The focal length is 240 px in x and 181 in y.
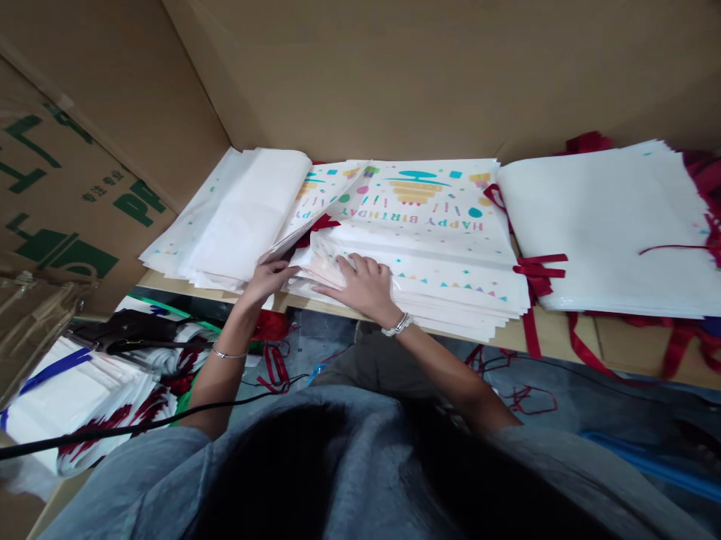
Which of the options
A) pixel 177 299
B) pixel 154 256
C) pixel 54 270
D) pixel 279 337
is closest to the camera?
pixel 54 270

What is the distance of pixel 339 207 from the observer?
1.957 ft

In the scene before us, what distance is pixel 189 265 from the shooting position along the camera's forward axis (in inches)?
16.22

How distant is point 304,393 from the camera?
402 mm

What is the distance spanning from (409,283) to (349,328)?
82.3 centimetres

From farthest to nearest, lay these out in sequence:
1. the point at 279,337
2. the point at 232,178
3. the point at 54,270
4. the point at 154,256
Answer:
the point at 279,337 → the point at 232,178 → the point at 154,256 → the point at 54,270

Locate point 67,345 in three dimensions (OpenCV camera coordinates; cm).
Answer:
(-79.8, 28.0, 49.3)

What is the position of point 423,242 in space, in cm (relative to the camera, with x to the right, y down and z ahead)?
(12.1, -7.4, 51.3)

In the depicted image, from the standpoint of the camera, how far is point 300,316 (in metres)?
1.17

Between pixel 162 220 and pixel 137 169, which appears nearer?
pixel 137 169

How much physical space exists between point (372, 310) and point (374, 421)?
18.5 centimetres

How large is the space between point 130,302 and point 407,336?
3.073 ft

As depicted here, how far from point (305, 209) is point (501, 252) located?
1.454 feet

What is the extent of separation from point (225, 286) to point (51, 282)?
0.27 metres

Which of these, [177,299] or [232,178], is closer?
[232,178]

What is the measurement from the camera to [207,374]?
1.057ft

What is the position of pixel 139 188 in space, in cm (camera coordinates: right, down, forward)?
(-45.0, -22.4, 40.3)

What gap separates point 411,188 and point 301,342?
97.8cm

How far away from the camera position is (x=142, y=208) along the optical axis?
1.370 feet

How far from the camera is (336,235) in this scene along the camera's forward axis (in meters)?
0.50

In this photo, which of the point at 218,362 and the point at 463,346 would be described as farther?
the point at 463,346

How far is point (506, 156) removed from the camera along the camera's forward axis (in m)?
0.65

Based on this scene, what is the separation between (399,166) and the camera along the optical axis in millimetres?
669
